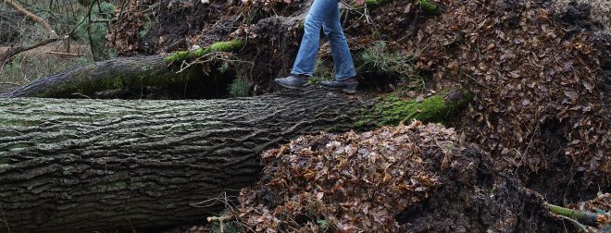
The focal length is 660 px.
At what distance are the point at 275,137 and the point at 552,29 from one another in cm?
295

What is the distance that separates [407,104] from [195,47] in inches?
98.1

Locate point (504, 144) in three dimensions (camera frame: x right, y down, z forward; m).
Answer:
(1.87, 0.27, 6.26)

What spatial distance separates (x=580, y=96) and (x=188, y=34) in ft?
15.5

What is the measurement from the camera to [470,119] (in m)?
6.48

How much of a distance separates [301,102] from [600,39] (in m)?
2.87

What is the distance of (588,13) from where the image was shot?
6438 millimetres

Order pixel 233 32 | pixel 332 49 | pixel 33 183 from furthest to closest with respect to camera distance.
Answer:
pixel 233 32, pixel 332 49, pixel 33 183

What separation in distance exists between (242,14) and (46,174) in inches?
152

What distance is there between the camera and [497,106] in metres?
6.38

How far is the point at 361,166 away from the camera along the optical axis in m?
4.83

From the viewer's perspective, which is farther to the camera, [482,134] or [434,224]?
[482,134]

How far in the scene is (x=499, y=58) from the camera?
6.52 meters

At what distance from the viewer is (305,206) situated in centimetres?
482

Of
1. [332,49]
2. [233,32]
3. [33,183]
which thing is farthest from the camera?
[233,32]

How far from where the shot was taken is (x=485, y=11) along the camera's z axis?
676 centimetres

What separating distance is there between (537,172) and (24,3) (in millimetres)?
9926

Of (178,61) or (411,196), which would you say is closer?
(411,196)

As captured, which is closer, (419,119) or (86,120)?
(86,120)

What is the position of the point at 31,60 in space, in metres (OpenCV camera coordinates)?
(-4.62, -0.95, 11.23)

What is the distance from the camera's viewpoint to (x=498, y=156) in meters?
6.24

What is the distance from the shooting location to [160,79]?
727cm

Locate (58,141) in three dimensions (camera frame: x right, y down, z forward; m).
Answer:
(-1.70, 0.18, 4.59)
